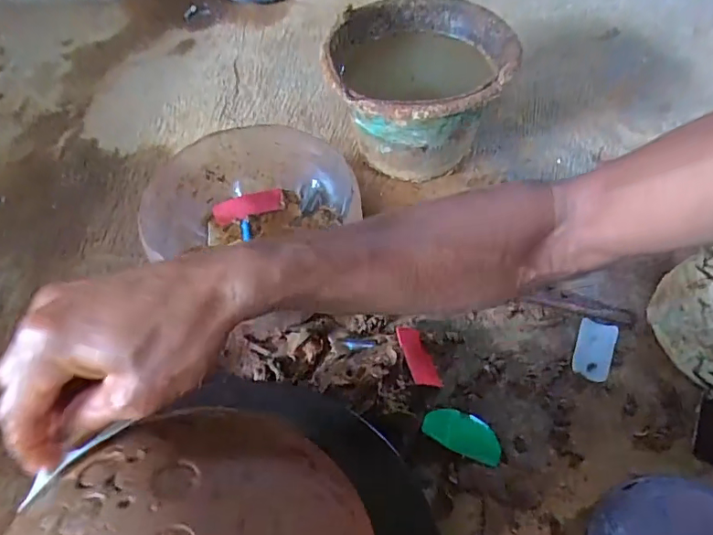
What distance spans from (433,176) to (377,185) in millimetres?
81

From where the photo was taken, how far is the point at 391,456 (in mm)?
493

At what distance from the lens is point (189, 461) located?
0.874 feet

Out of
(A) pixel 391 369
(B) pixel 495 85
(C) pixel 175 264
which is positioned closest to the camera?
(C) pixel 175 264

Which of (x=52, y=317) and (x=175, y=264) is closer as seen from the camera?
(x=52, y=317)

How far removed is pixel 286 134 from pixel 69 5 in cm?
71.1

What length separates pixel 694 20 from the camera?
0.910 metres

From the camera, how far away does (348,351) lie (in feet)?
1.867

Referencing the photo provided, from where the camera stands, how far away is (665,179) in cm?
27.4

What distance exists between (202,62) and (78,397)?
2.729 feet

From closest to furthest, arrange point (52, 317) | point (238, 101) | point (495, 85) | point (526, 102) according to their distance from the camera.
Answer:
1. point (52, 317)
2. point (495, 85)
3. point (526, 102)
4. point (238, 101)

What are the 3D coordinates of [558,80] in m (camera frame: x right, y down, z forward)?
(0.329, -0.304, 0.830)

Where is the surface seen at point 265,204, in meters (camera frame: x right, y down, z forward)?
(-0.121, -0.084, 0.688)

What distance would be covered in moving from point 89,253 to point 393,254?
0.537 m

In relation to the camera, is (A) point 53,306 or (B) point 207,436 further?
(B) point 207,436

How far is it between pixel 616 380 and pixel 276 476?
1.399ft

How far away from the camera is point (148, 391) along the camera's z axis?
0.821 feet

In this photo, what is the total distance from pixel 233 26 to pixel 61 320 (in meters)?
1.004

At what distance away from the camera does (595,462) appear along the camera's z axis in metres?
0.507

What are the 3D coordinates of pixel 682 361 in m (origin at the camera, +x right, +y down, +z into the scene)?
(0.358, 0.103, 0.555)

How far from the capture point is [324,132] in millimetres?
824

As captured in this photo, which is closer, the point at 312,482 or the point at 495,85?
the point at 312,482

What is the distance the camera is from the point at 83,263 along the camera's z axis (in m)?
0.677
